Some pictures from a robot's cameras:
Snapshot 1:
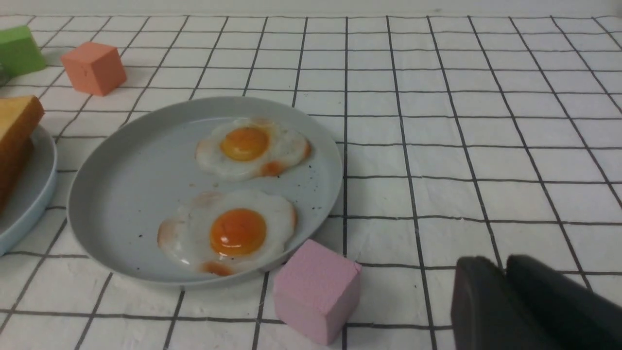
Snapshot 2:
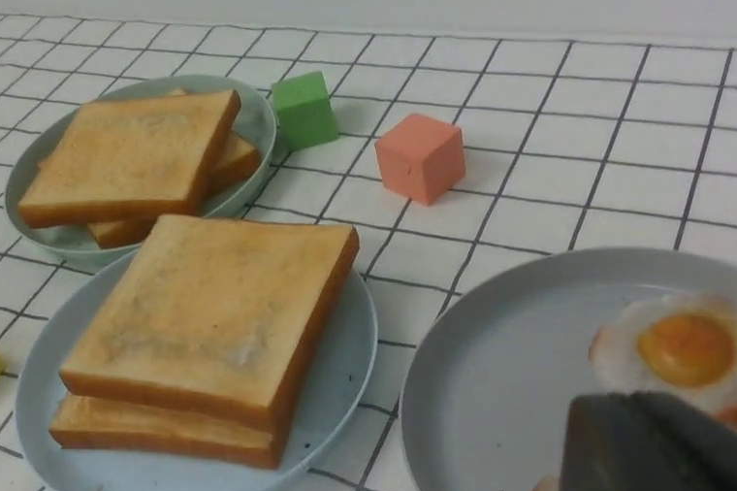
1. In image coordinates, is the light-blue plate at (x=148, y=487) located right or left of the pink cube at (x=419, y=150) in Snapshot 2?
left
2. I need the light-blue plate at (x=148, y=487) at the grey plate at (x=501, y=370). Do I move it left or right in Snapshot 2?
right
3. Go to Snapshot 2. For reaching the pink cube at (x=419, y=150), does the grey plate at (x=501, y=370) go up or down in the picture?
up
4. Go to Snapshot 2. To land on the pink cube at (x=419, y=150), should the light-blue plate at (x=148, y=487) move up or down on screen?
up
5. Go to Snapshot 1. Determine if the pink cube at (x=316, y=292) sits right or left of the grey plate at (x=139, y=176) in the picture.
right
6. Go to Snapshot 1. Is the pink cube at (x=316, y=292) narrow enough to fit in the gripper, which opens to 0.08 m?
yes
